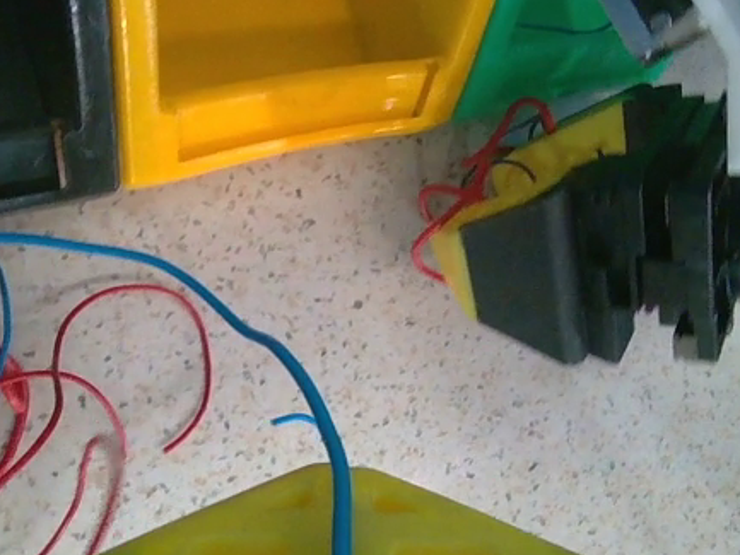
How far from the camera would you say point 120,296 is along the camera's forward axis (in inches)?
8.40

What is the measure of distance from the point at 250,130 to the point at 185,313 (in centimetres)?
6.7

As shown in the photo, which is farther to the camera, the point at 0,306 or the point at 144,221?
the point at 144,221

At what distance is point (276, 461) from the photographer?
23.7 cm

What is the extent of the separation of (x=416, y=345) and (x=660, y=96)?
0.130 metres

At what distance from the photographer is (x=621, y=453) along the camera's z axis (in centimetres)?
32.0

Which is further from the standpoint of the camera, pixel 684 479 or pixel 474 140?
pixel 684 479

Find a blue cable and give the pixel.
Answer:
(221,313)

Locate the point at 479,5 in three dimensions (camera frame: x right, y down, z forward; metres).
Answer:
(0.034, -0.085, 0.207)

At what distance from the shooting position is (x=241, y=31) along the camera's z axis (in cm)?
23.5

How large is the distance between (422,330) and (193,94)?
0.134 meters

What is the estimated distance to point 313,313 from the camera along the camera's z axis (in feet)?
0.811

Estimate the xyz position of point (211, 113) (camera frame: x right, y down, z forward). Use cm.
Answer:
(-4.6, -4.7, 18.7)

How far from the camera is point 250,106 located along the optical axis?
0.635 ft

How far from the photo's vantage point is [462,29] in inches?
8.30

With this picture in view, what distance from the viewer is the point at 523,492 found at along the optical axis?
0.290 meters

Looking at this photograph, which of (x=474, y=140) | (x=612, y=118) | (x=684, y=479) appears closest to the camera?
(x=612, y=118)

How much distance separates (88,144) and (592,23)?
0.765 ft
